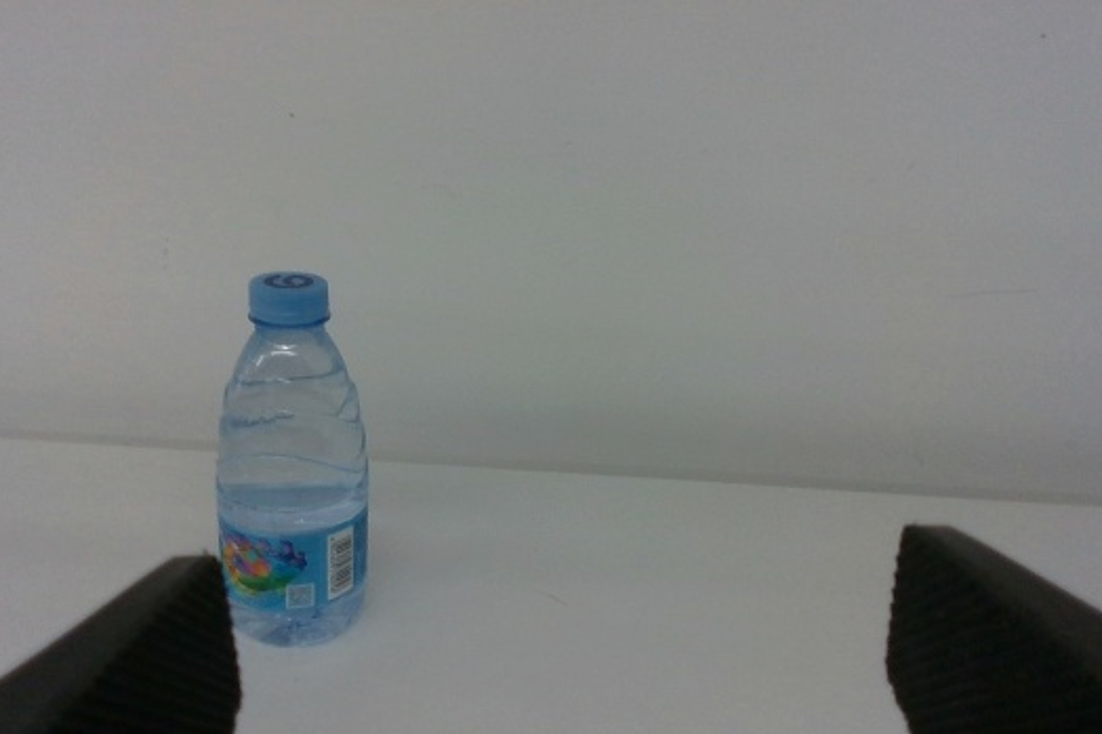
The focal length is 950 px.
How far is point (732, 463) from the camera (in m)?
0.691
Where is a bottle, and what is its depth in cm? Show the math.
Location: (293, 438)
Endpoints: (292, 272), (292, 644)
Size in pixels = 644 - 272 = 372 px
Actual size ≈ 16.7 cm
Distance = focal length × actual size / size in pixels = 950 × 16.7 / 372 = 42.6 cm
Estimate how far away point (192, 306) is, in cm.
64.7
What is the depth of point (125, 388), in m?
0.668
